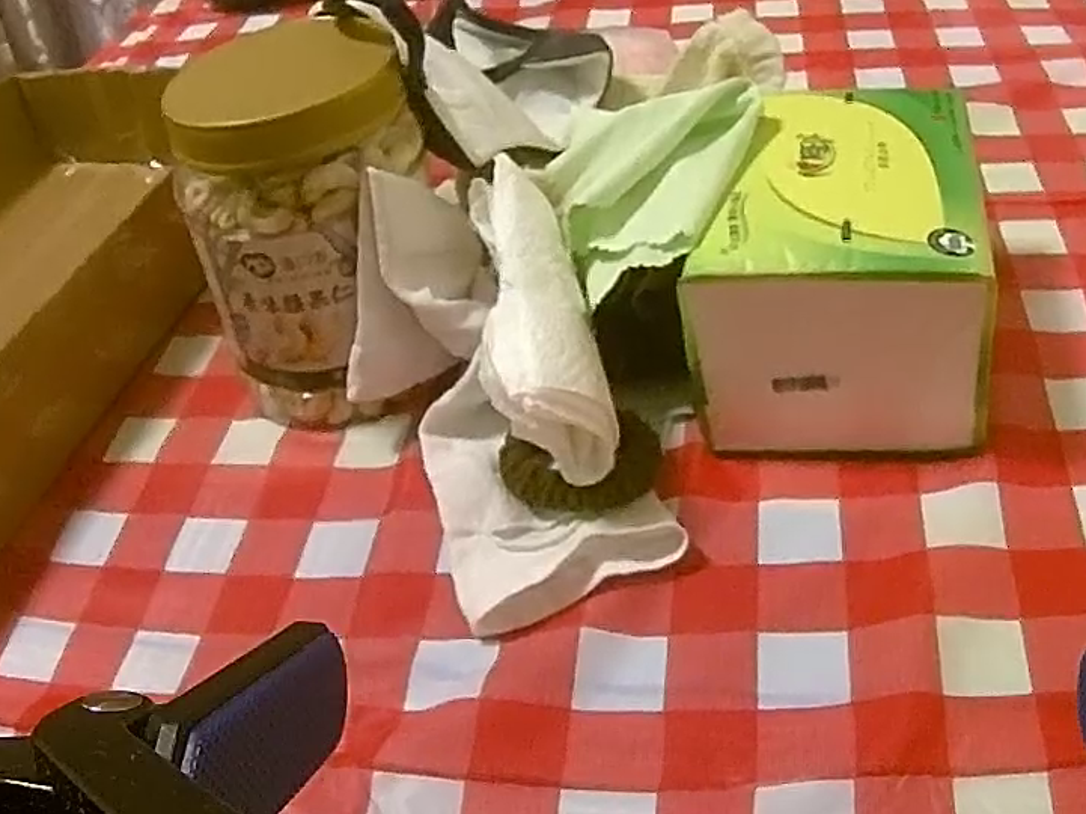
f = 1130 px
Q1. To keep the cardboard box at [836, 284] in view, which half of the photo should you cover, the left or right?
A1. left

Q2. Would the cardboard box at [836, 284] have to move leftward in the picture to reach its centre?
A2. yes

